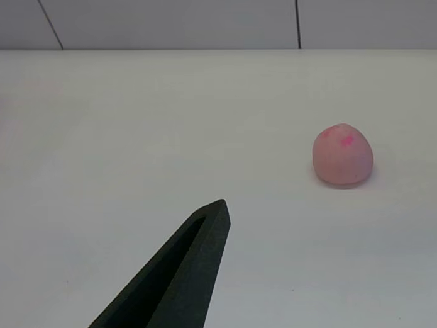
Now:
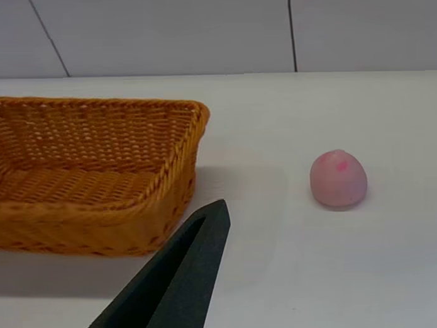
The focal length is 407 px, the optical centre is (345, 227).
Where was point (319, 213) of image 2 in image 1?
[323, 191]
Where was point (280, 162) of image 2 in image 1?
[282, 139]
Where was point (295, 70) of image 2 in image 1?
[299, 47]
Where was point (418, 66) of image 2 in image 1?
[428, 45]
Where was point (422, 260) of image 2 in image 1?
[432, 242]
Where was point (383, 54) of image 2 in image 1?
[391, 32]
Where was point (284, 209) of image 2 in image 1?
[285, 187]
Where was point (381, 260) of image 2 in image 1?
[389, 241]
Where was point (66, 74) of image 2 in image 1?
[61, 47]
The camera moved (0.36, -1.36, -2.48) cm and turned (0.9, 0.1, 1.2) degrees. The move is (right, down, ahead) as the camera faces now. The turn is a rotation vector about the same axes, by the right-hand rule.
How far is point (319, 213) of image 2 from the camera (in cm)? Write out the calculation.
In image 1: (323, 191)
Lens distortion: small
Corrected for the turn = (323, 191) rotated by (-0.9, -0.1, -1.2) degrees = (322, 198)
Shift in y = 198 - 213 = -15 px
Pixels from centre = 198 - 227 = -29 px
Depth = (focal length * move down - pixels from centre * move ahead) / shift = (407 * (-1.36) - (-29) * (-2.48)) / (-15) = (-553.52 - 71.92) / (-15) = -625.44 / (-15) = 41.7 cm
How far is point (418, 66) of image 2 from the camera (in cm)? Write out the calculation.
In image 1: (428, 45)
Lens distortion: small
Corrected for the turn = (428, 45) rotated by (-0.9, -0.1, -1.2) degrees = (423, 51)
Shift in y = 51 - 66 = -15 px
Pixels from centre = 51 - 227 = -176 px
Depth = (focal length * move down - pixels from centre * move ahead) / shift = (407 * (-1.36) - (-176) * (-2.48)) / (-15) = (-553.52 - 436.48) / (-15) = -990 / (-15) = 66.0 cm
